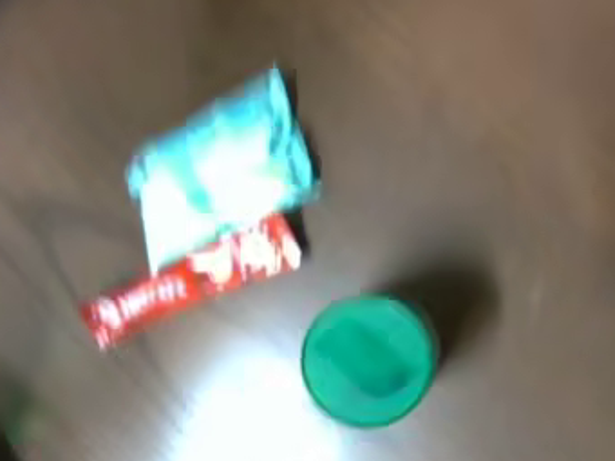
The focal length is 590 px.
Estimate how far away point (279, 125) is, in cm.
36.8
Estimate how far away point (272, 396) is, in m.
0.386
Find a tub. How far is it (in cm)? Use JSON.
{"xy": [368, 360], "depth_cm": 28.5}
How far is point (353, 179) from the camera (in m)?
0.375
